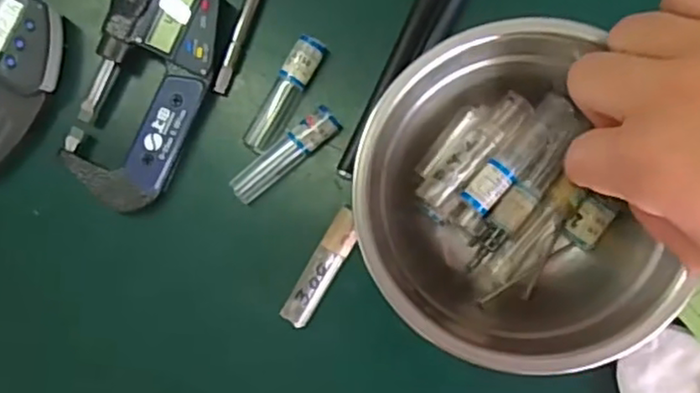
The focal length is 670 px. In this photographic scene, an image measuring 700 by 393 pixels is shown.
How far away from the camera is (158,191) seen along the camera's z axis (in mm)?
303

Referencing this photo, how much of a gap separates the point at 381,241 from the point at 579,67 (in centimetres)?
9.7

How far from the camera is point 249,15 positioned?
1.020ft

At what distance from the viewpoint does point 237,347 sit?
0.307 meters

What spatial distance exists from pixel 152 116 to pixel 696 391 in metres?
0.256

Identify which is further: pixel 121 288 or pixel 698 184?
pixel 121 288

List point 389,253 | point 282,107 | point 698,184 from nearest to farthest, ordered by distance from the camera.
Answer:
point 698,184
point 389,253
point 282,107

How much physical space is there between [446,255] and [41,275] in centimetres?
19.0

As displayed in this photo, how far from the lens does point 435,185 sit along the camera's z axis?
11.11 inches

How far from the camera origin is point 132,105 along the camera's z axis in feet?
1.043

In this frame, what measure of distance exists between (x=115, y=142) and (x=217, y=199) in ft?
0.190

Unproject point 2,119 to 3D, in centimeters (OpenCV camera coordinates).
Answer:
(-16.5, -3.6, 30.5)

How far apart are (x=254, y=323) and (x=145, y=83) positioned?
12.8 cm

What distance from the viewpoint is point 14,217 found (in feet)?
1.020

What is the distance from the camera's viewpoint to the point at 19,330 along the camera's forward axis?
0.309 meters

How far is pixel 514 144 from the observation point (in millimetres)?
283

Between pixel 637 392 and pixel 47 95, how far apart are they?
293mm

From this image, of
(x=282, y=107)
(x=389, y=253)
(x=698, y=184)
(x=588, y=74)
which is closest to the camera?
(x=698, y=184)

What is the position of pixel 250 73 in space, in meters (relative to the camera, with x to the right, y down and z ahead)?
(-0.048, -0.058, 0.314)

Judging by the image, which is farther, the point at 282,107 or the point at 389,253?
the point at 282,107

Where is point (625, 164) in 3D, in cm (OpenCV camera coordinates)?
(8.5, -1.0, 21.3)

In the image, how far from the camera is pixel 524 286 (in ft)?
0.957

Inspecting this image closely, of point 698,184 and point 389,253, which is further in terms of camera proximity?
point 389,253
